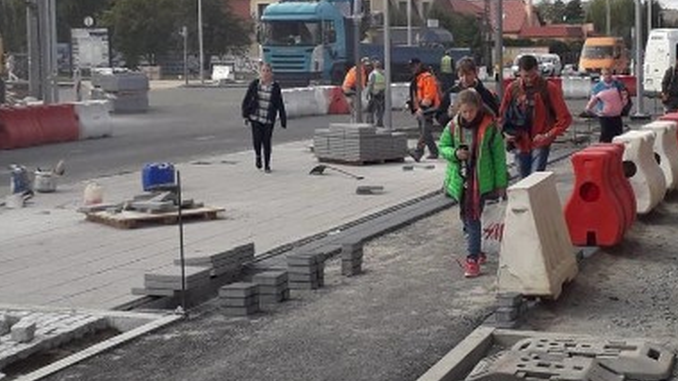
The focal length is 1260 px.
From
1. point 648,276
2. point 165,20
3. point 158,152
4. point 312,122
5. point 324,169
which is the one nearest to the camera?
point 648,276

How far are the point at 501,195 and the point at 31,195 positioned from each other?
26.0ft

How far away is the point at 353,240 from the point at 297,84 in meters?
36.4

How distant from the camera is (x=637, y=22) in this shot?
111ft

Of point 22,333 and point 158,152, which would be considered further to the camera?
point 158,152

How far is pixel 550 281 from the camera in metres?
8.83

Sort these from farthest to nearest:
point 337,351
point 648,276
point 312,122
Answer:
1. point 312,122
2. point 648,276
3. point 337,351

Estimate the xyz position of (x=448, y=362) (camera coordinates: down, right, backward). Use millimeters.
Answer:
(970, 620, -7208)

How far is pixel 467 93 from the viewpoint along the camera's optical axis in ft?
32.1

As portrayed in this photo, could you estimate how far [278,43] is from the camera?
156 feet

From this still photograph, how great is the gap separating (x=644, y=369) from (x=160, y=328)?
3322mm

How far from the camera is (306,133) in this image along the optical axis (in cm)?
2960

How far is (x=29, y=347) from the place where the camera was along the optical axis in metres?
8.12

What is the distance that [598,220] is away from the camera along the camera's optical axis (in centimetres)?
1106

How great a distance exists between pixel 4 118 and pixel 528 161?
15362mm

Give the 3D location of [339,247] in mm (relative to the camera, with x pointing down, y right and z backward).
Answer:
(524, 3, -11694)

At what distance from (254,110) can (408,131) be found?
8.39 m

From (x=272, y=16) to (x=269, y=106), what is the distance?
28352 millimetres

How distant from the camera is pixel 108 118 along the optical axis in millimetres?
29512

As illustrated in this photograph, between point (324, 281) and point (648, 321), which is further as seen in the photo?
point (324, 281)

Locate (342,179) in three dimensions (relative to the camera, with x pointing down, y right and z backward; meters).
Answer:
(-0.16, 0.05, -18.31)

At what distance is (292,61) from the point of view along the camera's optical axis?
155 ft

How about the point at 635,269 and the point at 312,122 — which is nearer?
the point at 635,269
